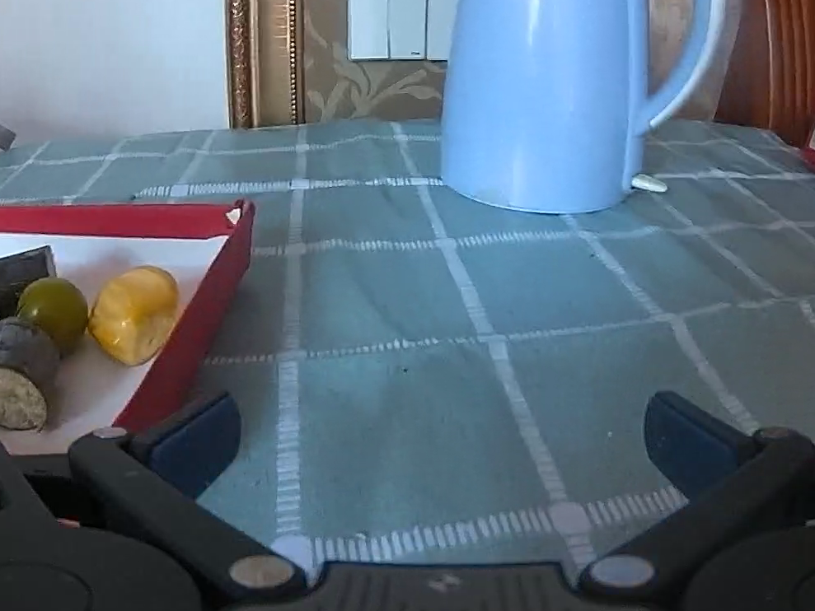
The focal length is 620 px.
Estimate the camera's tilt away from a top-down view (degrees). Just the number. 58
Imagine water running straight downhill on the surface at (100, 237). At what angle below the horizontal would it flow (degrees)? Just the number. 68
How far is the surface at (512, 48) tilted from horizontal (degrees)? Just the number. 79
